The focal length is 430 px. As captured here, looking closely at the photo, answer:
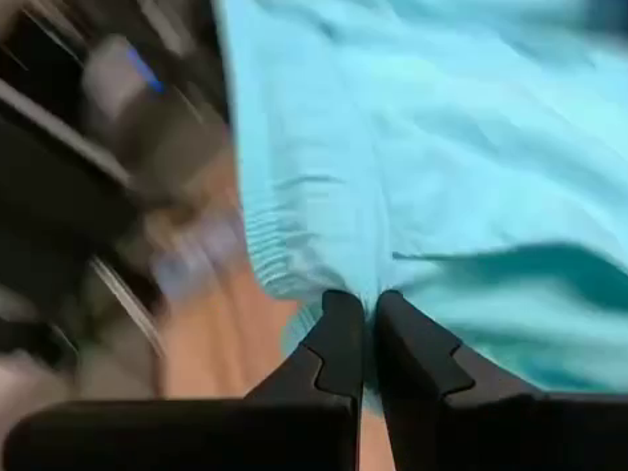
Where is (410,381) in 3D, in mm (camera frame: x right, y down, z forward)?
(16, 23, 69)

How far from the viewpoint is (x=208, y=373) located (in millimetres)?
626

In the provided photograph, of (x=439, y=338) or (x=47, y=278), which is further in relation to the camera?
(x=47, y=278)

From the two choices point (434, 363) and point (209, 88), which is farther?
point (209, 88)

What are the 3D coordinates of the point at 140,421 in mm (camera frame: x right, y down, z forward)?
(-14, 15, 34)

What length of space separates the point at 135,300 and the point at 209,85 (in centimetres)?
38.8

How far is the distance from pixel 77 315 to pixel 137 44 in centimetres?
51.8

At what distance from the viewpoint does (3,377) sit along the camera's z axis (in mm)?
2516

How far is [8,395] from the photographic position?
102.25 inches

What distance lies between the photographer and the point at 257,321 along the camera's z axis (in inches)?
24.41

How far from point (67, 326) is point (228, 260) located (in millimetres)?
382

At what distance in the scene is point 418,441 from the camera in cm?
6.6

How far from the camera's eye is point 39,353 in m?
0.828

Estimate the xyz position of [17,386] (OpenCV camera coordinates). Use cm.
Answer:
(-174.7, 89.2, 258.4)

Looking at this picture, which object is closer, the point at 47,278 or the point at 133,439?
the point at 133,439

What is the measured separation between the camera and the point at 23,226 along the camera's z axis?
68.4 centimetres

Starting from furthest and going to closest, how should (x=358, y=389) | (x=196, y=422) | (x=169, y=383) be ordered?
(x=169, y=383), (x=358, y=389), (x=196, y=422)

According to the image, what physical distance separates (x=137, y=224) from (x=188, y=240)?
101mm

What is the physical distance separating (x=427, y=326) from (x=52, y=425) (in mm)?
61

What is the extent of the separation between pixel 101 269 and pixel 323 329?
2.532ft

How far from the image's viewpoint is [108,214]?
735 millimetres

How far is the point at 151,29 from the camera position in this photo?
66.2 cm

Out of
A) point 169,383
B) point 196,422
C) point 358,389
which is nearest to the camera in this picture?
point 196,422
